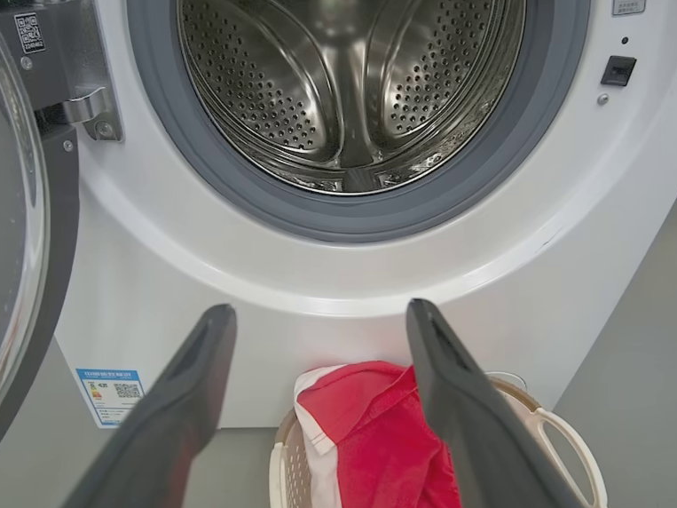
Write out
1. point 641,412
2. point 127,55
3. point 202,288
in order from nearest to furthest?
point 127,55 < point 202,288 < point 641,412

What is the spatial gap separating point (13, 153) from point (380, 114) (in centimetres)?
50.5

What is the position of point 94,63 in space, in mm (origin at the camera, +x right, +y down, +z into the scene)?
(-164, -128, 282)

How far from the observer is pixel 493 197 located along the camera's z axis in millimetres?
383

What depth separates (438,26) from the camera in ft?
1.81

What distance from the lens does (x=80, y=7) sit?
0.26 metres

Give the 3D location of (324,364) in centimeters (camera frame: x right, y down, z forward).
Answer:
(-1.6, 11.9, 47.0)

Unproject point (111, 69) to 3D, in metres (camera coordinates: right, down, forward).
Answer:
(-0.158, -0.128, 0.292)

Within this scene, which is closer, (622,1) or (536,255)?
(622,1)

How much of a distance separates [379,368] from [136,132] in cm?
29.6

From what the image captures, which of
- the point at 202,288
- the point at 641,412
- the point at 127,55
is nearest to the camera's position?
the point at 127,55

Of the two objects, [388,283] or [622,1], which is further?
[388,283]

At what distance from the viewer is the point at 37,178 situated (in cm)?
17.6

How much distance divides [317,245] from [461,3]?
1.246 feet

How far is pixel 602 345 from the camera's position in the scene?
717 mm

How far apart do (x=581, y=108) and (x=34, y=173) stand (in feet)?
1.20

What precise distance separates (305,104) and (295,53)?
0.07 m

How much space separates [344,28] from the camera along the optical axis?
1.803 feet

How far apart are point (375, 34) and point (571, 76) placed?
1.016 feet

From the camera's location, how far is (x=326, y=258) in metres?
0.41

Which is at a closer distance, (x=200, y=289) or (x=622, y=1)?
(x=622, y=1)

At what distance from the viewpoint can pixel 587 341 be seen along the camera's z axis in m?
0.48

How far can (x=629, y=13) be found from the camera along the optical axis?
29.5 centimetres
